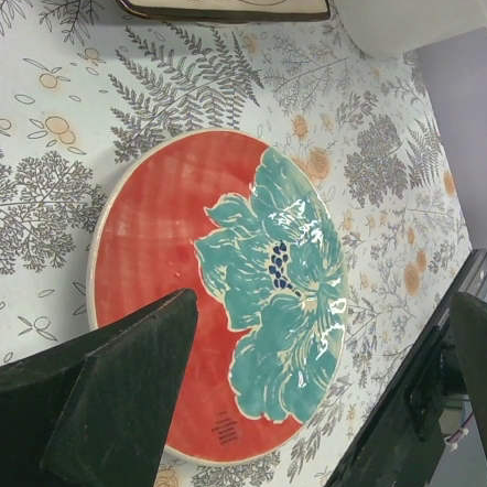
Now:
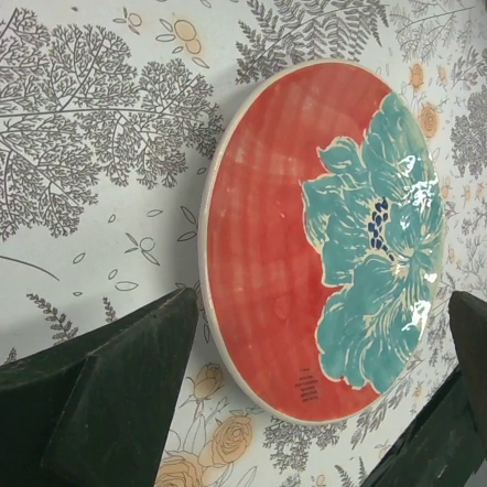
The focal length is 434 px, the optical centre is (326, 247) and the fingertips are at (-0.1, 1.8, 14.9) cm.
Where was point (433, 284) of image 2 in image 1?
[344, 312]
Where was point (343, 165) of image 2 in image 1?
[233, 219]
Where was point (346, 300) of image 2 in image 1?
[257, 340]
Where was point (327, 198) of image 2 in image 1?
[222, 251]
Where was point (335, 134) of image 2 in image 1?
[220, 193]
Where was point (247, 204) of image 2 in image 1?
[137, 270]
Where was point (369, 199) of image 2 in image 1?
[266, 245]
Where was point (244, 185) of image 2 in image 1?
[130, 254]
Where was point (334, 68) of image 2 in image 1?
[206, 137]
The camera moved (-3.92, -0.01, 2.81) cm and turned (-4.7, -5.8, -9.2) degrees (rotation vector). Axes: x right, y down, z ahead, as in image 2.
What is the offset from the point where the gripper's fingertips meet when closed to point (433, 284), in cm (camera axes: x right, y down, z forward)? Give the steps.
Match in image 1: (344, 312)
Lens distortion: small
With the camera's turn undone = (344, 312) rotated by (4.7, 5.8, 9.2) degrees = (380, 282)
Shift in x = 380 - 433 = -53 px
Pixels from centre = 380 - 326 = 54 px
Depth = (focal length * move right - pixels from centre * move ahead) / shift = (434 * (-3.92) - 54 * 2.81) / (-53) = (-1701.28 - 151.74) / (-53) = -1853.02 / (-53) = 35.0 cm
Right of the camera = (x - centre x) * depth / focal length = (433 - 326) * 35.0 / 434 = 8.6 cm
Down from the camera = (y - centre y) * depth / focal length = (284 - 247) * 35.0 / 434 = 3.0 cm
Offset = (right, down, depth) - fingertips = (8.6, 3.0, 35.0) - (-0.1, 1.8, 14.9) = (8.7, 1.2, 20.1) cm
If I closed now, would that point be between the fingertips? no
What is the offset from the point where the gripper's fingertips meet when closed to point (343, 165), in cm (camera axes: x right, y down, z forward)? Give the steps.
Match in image 1: (233, 219)
Lens distortion: small
With the camera's turn undone = (233, 219) rotated by (4.7, 5.8, 9.2) degrees = (286, 173)
Shift in x = 286 - 343 = -57 px
Pixels from centre = 286 - 326 = -40 px
Depth = (focal length * move right - pixels from centre * move ahead) / shift = (434 * (-3.92) - (-40) * 2.81) / (-57) = (-1701.28 - (-112.4)) / (-57) = -1588.88 / (-57) = 27.9 cm
Right of the camera = (x - centre x) * depth / focal length = (343 - 326) * 27.9 / 434 = 1.1 cm
Down from the camera = (y - centre y) * depth / focal length = (165 - 247) * 27.9 / 434 = -5.3 cm
Offset = (right, down, depth) - fingertips = (1.1, -5.3, 27.9) - (-0.1, 1.8, 14.9) = (1.2, -7.1, 13.0) cm
If I closed now, would that point be between the fingertips? no
